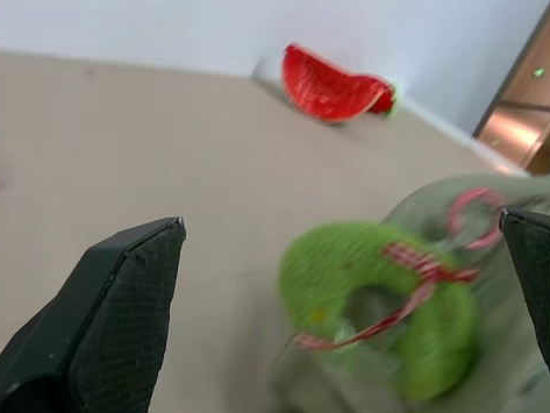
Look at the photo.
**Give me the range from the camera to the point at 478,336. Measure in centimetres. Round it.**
16

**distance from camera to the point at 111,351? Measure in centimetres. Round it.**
7

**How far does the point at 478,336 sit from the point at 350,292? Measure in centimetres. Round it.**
5

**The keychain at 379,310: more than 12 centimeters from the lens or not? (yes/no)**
yes

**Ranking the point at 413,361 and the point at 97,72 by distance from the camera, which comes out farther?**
point at 97,72

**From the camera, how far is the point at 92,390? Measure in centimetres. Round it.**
6

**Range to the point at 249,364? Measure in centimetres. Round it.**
26

